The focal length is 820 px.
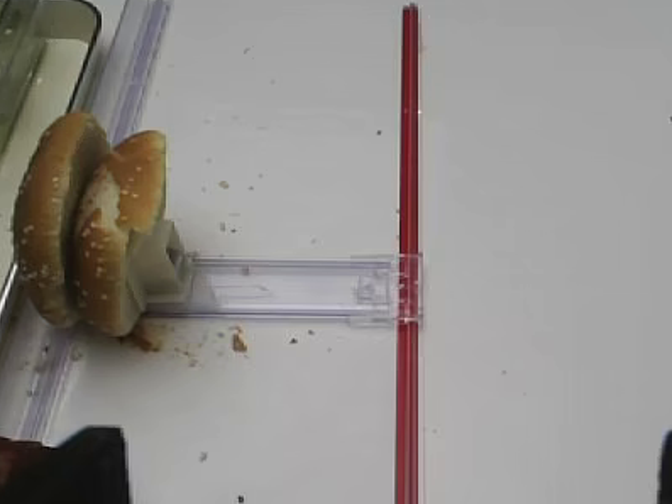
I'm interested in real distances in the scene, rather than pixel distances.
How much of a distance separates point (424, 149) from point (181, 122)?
0.142 meters

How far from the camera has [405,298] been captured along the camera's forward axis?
0.407 meters

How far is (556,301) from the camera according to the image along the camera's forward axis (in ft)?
1.315

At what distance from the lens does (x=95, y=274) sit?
34.3cm

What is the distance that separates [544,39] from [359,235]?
19.7cm

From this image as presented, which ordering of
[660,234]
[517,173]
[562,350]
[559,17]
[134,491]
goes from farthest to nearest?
[559,17], [517,173], [660,234], [562,350], [134,491]

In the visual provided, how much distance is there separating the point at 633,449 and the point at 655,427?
0.016 meters

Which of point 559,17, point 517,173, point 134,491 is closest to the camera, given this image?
point 134,491

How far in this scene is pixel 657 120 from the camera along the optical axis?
47.3cm

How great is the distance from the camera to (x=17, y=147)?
1.580 feet

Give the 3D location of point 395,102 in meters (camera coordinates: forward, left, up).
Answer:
(0.493, -0.035, 0.089)

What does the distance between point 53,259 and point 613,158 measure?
29.8 cm

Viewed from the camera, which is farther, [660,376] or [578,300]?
[578,300]

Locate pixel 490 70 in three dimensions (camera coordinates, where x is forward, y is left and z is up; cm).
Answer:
(50.7, -9.5, 11.3)

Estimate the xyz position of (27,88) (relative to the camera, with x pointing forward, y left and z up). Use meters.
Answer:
(0.505, 0.180, 0.096)

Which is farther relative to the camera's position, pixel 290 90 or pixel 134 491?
pixel 290 90

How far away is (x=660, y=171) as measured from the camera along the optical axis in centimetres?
44.9

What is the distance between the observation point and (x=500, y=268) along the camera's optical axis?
415mm

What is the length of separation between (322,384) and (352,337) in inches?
1.12

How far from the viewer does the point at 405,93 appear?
497 millimetres

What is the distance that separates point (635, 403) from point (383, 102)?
0.755 feet

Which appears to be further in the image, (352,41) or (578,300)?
(352,41)

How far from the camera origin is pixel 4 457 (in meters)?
0.301
